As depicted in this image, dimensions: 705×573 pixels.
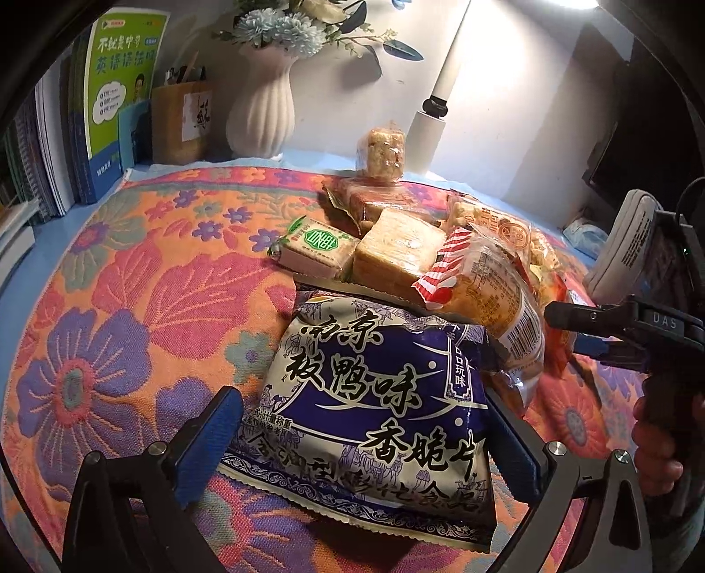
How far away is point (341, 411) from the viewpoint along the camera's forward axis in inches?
3.38

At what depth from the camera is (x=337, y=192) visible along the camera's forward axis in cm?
23.6

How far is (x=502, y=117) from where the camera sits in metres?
0.348

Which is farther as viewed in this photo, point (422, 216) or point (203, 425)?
point (422, 216)

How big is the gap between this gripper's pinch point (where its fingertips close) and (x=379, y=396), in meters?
0.045

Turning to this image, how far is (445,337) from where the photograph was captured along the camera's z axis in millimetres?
96

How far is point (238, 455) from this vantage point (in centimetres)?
9.2

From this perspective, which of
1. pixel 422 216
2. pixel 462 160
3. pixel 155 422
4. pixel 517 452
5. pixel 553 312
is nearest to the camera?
pixel 517 452

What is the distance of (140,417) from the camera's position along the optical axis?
9.0 centimetres

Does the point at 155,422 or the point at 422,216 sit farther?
the point at 422,216

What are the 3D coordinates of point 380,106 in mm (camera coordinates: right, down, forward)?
(41, -325, 338)

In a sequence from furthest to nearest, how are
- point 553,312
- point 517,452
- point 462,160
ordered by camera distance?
1. point 462,160
2. point 553,312
3. point 517,452

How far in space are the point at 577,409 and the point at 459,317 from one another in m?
0.173

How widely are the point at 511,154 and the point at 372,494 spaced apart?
1.934ft

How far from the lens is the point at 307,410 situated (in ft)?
0.284

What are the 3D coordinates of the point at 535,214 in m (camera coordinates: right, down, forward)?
(0.442, -0.236, 0.523)

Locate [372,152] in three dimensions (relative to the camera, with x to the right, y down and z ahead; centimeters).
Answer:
(1.7, -14.4, 21.5)

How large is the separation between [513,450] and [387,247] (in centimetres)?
13.4

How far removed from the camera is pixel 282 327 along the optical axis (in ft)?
0.488

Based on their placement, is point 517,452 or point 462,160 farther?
point 462,160

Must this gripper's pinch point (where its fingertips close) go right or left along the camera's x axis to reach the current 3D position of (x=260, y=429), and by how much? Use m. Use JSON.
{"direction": "left", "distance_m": 0.034}

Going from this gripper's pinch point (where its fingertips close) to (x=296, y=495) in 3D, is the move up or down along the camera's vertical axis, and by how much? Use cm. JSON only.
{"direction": "down", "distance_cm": 3.7}

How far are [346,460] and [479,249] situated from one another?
12.3cm

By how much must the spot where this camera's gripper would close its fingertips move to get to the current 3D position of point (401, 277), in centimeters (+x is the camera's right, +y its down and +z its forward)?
(2.8, -5.5, 2.7)

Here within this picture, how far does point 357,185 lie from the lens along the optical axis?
22.9cm

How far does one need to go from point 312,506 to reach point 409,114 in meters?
0.491

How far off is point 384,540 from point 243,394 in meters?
0.094
